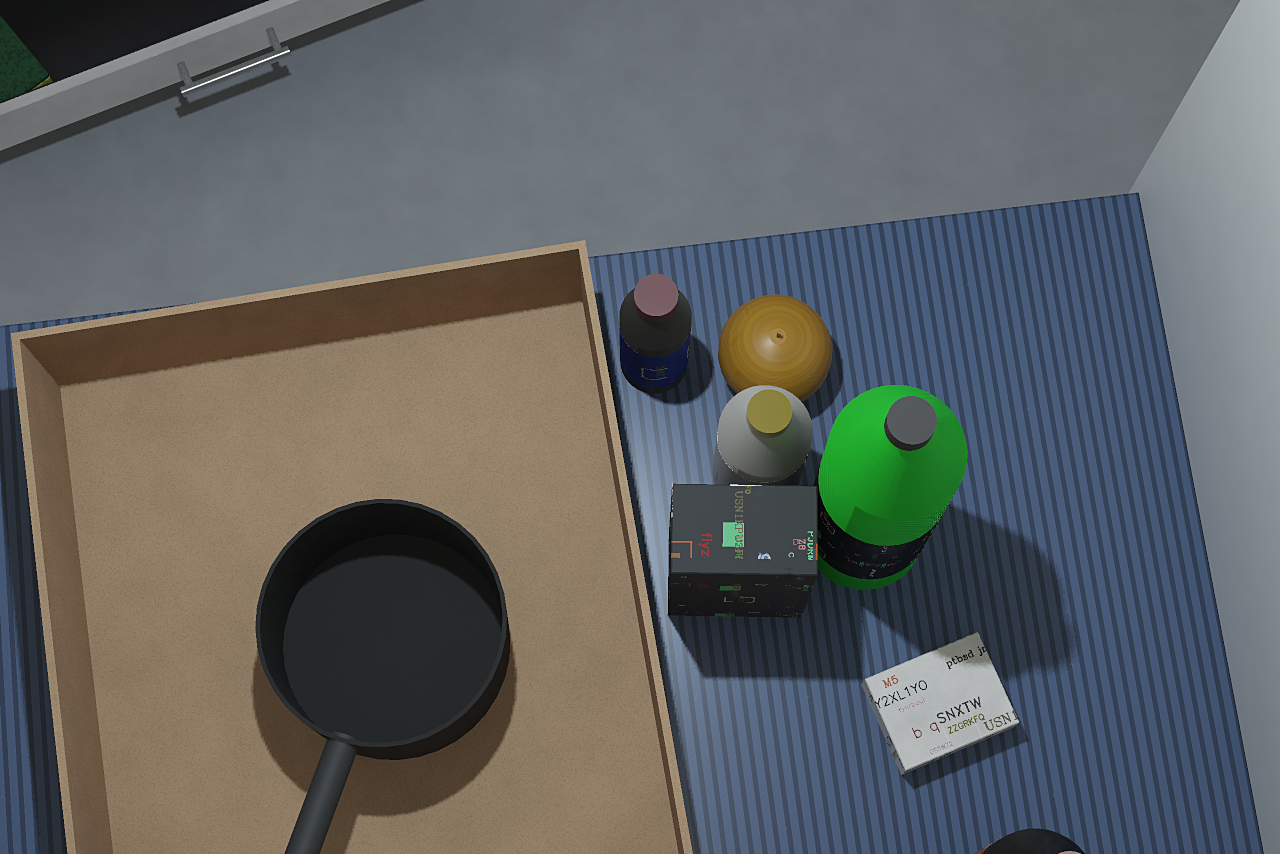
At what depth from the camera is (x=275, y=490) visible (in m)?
1.704

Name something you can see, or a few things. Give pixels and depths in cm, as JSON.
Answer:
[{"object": "box", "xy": [939, 703], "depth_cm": 164.0}]

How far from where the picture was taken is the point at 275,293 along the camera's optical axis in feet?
5.313

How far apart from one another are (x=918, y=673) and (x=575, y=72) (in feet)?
3.554

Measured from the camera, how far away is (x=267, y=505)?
5.582 feet

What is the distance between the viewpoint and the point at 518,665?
1.672m

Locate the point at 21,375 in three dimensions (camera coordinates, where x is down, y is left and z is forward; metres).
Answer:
(-0.035, 0.423, 1.604)

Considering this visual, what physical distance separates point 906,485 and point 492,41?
1.238m

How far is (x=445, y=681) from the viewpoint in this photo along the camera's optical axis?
1.665 m

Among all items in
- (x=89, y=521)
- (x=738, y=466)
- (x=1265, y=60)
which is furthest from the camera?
(x=89, y=521)

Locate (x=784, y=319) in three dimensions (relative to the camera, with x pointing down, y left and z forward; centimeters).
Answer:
(-7.6, -10.2, 166.3)

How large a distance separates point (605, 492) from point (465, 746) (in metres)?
0.209

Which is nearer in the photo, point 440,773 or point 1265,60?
point 1265,60

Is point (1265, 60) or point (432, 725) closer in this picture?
point (1265, 60)

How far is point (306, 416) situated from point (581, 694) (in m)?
0.288

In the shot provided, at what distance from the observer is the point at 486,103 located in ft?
8.292

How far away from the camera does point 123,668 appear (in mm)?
1671

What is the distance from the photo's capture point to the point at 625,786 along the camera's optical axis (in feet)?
5.415
